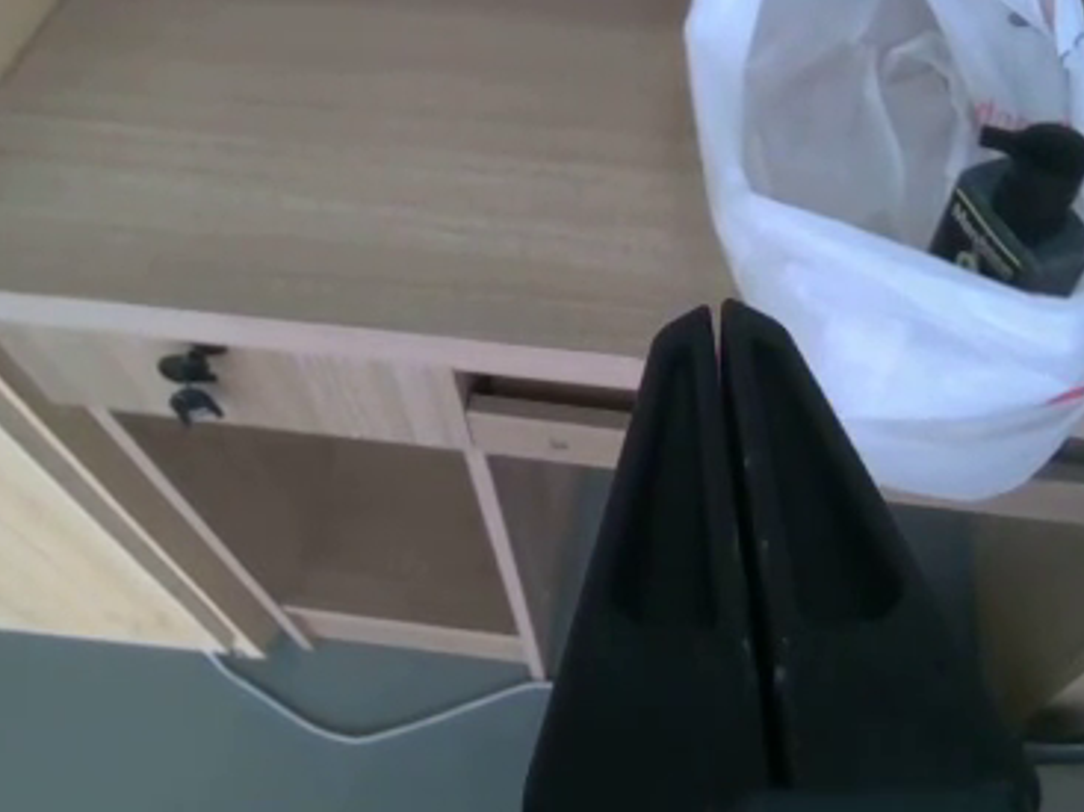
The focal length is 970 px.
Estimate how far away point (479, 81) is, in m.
0.610
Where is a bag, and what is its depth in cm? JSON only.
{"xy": [887, 22], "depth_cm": 60.2}
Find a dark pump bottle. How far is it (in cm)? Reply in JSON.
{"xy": [1011, 234], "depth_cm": 41.8}
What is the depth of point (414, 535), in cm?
106.5
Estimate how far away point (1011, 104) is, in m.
0.563
